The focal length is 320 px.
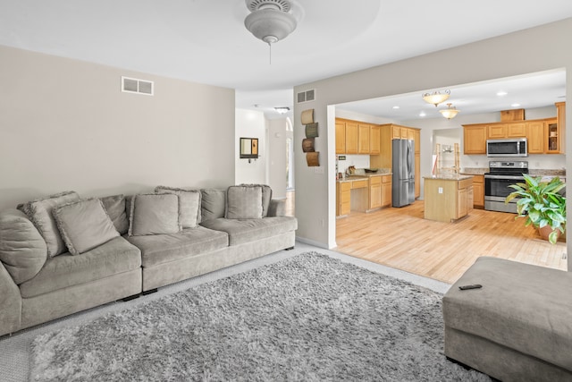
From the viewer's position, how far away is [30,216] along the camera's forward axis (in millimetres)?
2756

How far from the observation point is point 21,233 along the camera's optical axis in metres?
2.45

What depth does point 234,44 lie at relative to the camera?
284 cm

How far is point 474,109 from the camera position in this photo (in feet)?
25.0

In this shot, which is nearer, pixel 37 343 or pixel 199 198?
pixel 37 343

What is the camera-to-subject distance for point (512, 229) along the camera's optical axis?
574 centimetres

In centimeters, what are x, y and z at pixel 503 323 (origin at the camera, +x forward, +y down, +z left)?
(170, 71, -116)

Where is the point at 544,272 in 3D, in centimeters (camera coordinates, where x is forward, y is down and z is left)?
(214, 55, -174)

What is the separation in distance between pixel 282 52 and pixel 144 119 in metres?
2.22

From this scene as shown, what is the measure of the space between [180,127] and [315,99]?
2.02 meters

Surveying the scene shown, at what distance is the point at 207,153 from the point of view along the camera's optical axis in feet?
16.3

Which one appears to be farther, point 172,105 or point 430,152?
point 430,152

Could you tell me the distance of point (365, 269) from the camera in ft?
12.0

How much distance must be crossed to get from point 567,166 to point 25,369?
425 cm

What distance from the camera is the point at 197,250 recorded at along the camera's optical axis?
3.42 meters

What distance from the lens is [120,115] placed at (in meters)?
4.01

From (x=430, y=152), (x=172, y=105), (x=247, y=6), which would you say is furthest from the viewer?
(x=430, y=152)

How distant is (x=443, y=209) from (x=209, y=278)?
16.6 feet

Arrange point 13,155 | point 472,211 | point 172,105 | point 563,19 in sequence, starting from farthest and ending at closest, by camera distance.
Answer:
point 472,211
point 172,105
point 13,155
point 563,19

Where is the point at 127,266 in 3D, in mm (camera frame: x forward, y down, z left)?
(2916, 687, 1451)

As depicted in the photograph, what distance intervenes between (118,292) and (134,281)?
16 centimetres

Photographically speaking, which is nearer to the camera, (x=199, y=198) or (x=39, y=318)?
(x=39, y=318)

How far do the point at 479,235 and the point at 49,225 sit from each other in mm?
5867
